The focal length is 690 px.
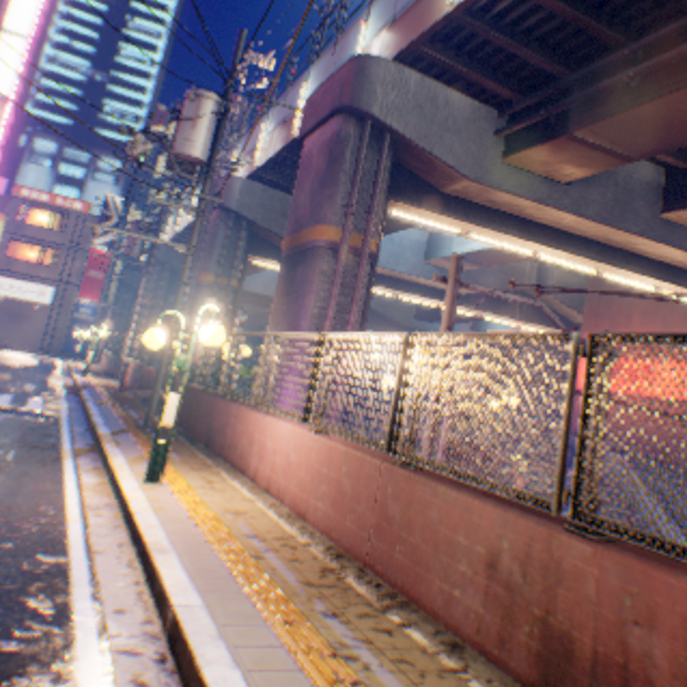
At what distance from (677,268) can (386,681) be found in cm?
1974

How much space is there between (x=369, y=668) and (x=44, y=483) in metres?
6.21

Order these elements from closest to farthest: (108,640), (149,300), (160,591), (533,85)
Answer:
(108,640), (160,591), (533,85), (149,300)

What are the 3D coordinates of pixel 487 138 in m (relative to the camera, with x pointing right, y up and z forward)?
(3.65, 5.20, 16.51)

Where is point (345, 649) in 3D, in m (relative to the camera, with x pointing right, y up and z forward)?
(0.04, -1.94, 4.90)

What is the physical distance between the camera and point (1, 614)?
201 inches

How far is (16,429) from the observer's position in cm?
1370

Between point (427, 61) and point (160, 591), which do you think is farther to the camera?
point (427, 61)

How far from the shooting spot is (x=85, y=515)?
8.14m

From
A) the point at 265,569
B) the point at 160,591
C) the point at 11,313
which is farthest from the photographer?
the point at 11,313

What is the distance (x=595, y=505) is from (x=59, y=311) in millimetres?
59021

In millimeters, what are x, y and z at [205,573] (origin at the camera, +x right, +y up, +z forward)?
(-1083, -1784, 6011)

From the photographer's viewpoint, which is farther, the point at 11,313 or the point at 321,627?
the point at 11,313

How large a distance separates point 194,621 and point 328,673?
3.36 feet

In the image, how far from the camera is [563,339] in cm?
472

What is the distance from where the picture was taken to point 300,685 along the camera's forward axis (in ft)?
13.9

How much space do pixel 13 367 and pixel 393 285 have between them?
1789 centimetres

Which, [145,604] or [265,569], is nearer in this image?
[145,604]

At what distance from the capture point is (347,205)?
50.9ft

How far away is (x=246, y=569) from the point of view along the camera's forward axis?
6.32m

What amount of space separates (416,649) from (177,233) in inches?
1702

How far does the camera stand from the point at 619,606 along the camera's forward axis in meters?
4.02

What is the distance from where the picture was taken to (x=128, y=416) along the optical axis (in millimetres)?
17525
